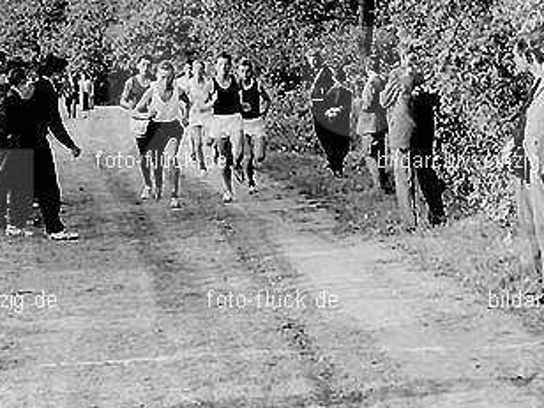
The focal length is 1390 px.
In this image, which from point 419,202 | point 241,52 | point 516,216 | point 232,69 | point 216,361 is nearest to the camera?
point 216,361

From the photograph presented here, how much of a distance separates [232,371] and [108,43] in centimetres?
2844

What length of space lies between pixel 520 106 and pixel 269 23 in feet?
47.1

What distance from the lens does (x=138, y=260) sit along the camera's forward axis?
13.2 meters

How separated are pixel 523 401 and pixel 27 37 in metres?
55.7

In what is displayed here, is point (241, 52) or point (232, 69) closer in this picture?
point (232, 69)

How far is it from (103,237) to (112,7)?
26826mm

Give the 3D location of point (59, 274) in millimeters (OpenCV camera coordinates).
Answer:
(-1904, 631, 12590)

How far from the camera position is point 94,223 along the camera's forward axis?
627 inches

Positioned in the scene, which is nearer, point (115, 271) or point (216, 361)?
point (216, 361)

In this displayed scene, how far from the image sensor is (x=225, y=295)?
36.8 ft

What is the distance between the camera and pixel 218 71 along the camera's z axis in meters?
17.0

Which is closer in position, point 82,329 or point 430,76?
point 82,329

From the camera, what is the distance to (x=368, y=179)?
19623 millimetres

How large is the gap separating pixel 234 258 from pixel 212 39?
44.9ft

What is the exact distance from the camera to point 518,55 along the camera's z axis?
30.7 ft

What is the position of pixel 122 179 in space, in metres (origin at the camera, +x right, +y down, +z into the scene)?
(-2.19, -0.37, 20.51)

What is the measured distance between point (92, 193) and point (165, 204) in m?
2.01

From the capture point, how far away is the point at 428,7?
41.4ft

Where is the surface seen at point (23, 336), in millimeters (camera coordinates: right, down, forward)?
(-1762, 941, 10022)

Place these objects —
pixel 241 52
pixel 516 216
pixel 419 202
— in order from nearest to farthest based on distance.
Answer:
1. pixel 516 216
2. pixel 419 202
3. pixel 241 52

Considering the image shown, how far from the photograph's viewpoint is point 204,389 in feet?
27.1

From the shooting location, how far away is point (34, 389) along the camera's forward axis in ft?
27.8
